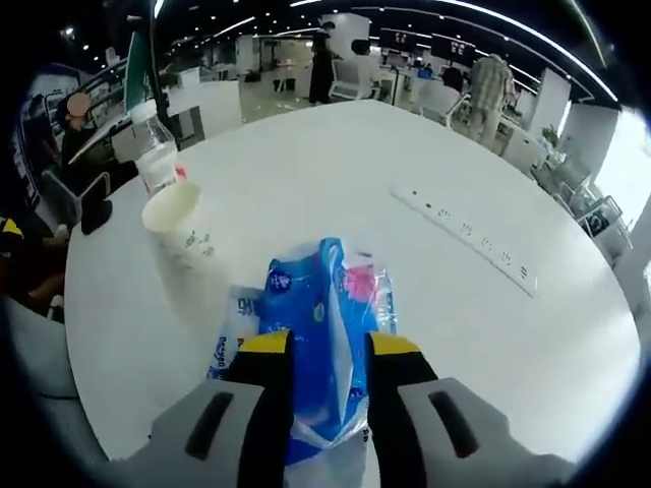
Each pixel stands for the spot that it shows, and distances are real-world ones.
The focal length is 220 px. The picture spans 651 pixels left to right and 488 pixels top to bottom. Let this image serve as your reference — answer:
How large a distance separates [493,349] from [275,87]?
5239 millimetres

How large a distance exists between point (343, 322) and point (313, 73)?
3.643 m

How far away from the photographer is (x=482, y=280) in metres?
0.223

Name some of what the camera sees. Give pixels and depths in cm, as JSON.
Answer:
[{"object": "plastic bottle", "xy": [155, 153], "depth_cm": 15.9}, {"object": "paper cup", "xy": [183, 226], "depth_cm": 15.3}]

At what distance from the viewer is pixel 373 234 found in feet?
0.861

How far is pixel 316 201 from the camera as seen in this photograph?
0.972ft

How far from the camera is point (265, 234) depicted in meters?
0.251

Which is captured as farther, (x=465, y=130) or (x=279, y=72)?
(x=279, y=72)

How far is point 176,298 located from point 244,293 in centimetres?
9.2

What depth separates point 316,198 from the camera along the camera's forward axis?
0.300 meters

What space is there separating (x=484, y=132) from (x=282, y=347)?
2.643 m

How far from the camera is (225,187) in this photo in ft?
1.021

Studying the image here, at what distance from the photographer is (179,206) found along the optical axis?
16.5 cm

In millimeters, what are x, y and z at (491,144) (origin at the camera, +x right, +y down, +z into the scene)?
(1853, -1084, 1737)

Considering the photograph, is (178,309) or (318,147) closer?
(178,309)

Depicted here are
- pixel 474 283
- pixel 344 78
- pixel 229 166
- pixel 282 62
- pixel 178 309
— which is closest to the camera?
pixel 178 309

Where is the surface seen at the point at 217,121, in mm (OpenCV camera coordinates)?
(-979, -1045, 1495)

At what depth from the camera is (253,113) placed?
274.8 centimetres
